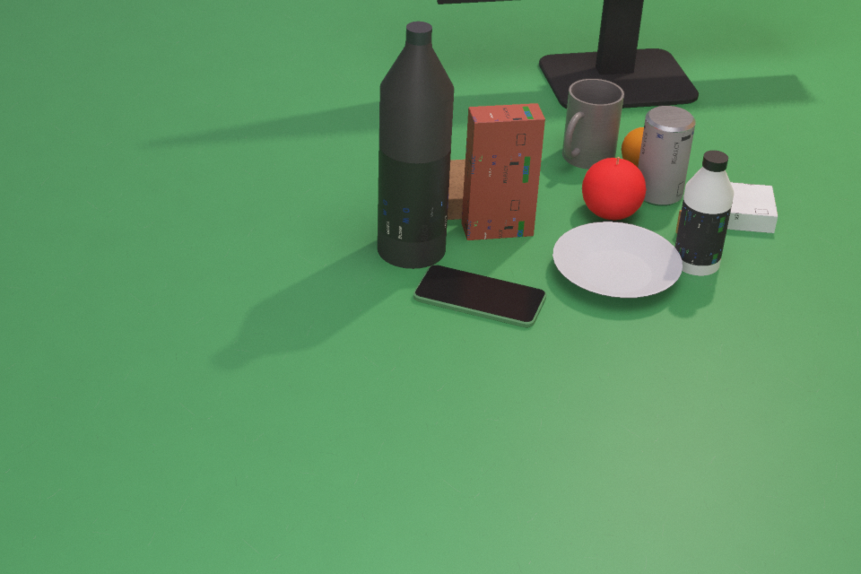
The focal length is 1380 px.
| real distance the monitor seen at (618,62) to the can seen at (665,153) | 36cm |
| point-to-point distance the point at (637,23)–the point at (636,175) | 40cm |
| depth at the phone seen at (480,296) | 167cm |
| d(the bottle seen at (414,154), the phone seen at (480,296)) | 19cm |
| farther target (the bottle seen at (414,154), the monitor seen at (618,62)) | the monitor |
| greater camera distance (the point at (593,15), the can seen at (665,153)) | the point at (593,15) |
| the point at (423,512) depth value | 139cm |
